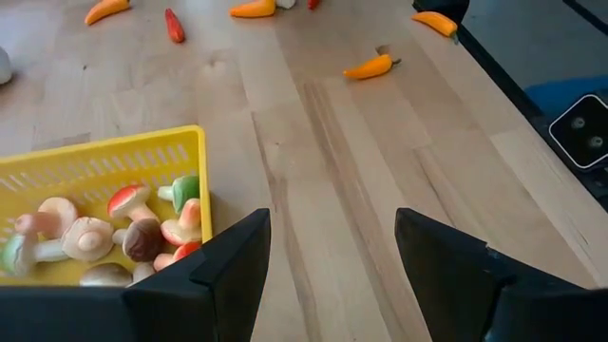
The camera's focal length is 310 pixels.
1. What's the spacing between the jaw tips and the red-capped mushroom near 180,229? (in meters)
0.124 metres
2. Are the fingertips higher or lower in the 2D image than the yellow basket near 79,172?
lower
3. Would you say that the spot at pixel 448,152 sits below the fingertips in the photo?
no
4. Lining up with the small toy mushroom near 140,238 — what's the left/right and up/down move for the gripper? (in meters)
0.113 metres to the left, then 0.047 metres down
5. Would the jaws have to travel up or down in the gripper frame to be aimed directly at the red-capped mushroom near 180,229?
down
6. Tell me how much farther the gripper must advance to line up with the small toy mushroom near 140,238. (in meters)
0.067 metres
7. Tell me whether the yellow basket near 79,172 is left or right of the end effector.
left
